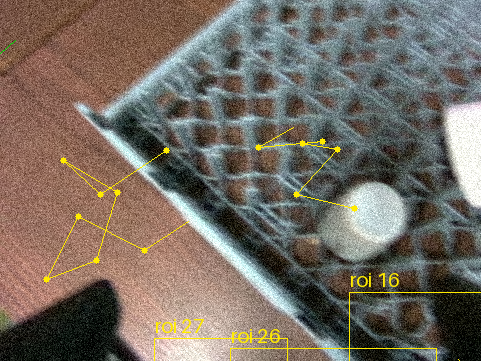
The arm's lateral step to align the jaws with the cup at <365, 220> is 3 in right.
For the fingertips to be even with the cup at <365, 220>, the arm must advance 7 in.
